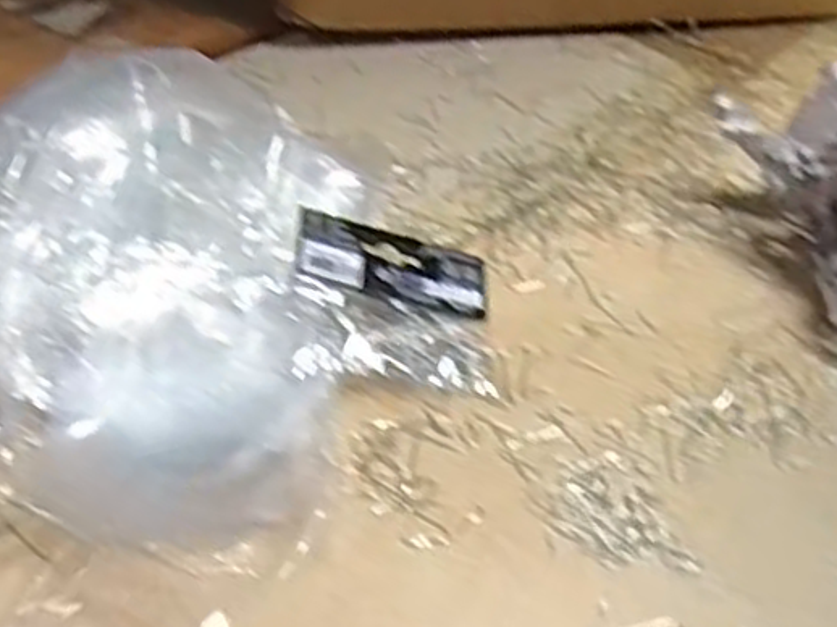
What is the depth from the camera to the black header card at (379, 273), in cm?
53.9
